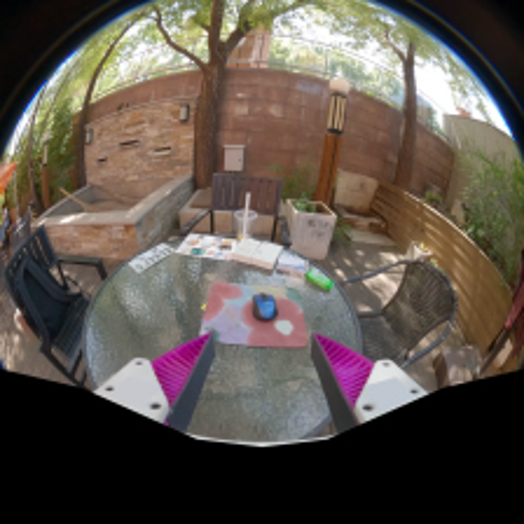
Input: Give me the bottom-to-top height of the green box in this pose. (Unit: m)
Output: 0.019 m
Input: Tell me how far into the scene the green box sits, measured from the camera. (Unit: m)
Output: 0.634 m
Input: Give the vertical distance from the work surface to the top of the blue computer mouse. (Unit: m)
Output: 0.035 m
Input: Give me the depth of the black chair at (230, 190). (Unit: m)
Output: 1.324 m
